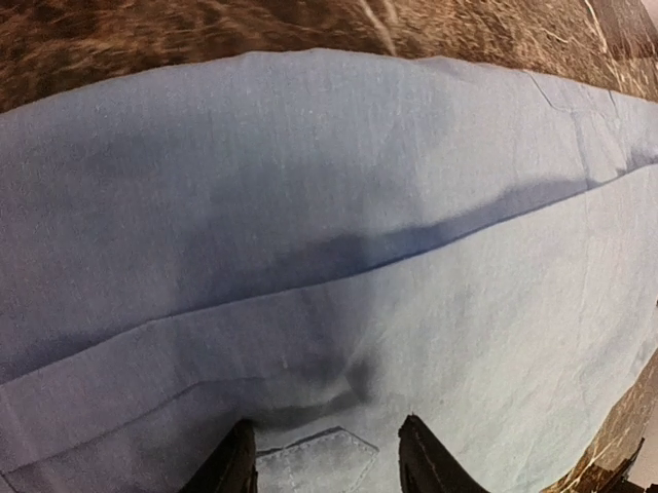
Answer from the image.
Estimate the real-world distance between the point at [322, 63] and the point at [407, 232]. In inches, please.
2.2 in
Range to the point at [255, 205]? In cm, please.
8.6 cm
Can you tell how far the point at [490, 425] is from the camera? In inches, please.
5.3 in
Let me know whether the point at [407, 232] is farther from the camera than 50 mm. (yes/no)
yes
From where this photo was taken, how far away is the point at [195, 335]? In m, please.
0.081 m
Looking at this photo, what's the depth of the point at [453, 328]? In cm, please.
11.4 cm
